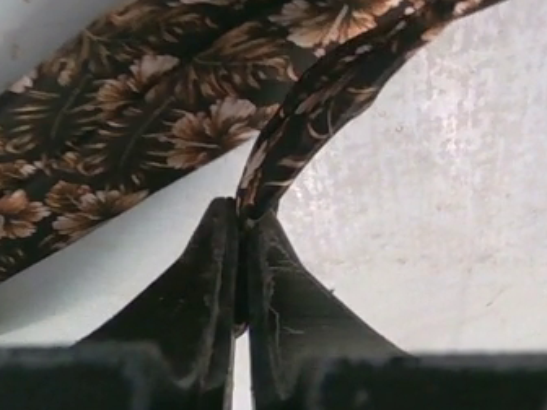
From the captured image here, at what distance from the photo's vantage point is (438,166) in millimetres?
195

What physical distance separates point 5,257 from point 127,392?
0.543ft

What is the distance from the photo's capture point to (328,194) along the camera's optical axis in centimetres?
19.6

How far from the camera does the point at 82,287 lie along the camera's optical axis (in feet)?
0.695

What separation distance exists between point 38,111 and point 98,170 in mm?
24

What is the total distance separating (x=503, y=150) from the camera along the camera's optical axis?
195 mm

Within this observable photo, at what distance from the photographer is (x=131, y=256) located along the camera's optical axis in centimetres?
20.4

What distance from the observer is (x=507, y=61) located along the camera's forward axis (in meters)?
0.166

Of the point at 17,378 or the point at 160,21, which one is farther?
the point at 160,21

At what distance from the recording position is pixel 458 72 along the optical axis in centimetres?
16.6

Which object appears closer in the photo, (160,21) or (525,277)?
(160,21)

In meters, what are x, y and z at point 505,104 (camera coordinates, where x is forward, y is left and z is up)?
(0.178, -0.059, 0.026)

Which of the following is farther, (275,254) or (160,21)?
(160,21)

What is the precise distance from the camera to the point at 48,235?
18.2cm

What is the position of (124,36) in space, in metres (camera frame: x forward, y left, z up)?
(0.133, 0.029, 0.033)

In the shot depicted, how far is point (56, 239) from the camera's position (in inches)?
7.23

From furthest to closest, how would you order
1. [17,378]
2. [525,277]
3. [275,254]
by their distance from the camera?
[525,277]
[275,254]
[17,378]

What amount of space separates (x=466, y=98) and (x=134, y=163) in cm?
8.3

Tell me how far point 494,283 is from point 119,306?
13.3 centimetres

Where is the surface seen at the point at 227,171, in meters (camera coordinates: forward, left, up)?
(0.180, 0.012, 0.009)

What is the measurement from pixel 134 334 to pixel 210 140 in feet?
0.287

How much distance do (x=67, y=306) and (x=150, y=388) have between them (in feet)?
0.626

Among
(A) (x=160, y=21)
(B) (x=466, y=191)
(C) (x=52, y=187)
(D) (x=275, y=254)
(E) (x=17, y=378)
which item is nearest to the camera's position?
(E) (x=17, y=378)
